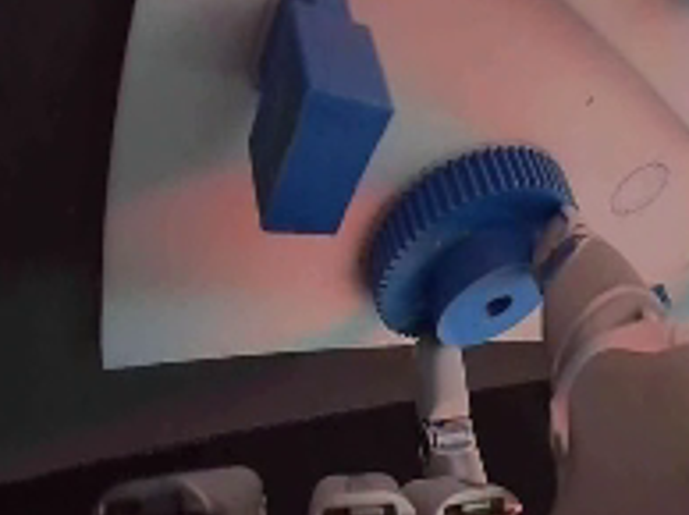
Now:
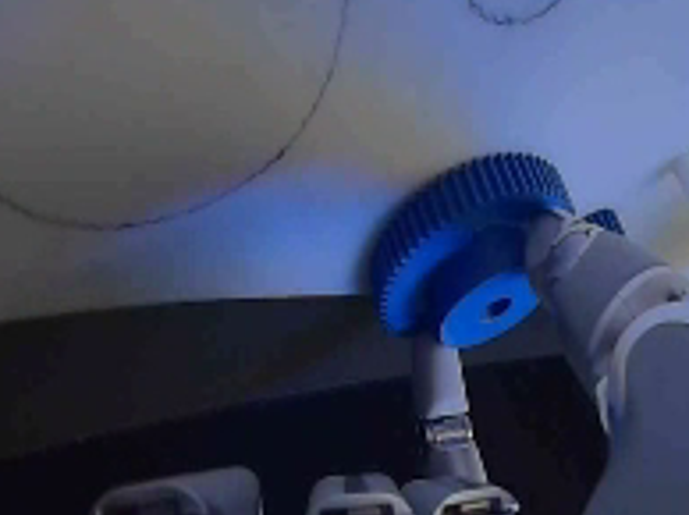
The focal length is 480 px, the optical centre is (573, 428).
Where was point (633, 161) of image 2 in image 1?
[675, 260]
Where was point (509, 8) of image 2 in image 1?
[621, 209]
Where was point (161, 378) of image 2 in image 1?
[368, 387]
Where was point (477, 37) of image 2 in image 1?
[604, 222]
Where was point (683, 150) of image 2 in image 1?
out of view
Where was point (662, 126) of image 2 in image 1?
out of view
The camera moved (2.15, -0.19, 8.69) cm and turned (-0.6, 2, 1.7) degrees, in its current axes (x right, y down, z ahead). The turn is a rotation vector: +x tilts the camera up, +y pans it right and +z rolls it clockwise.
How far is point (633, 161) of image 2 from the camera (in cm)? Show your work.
Match in image 1: (675, 260)
Lens distortion: too large to triangulate
Estimated depth ≈ 14.7 cm
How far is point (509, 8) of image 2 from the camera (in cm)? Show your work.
Match in image 1: (621, 209)
Lens distortion: too large to triangulate
Estimated depth ≈ 7.6 cm
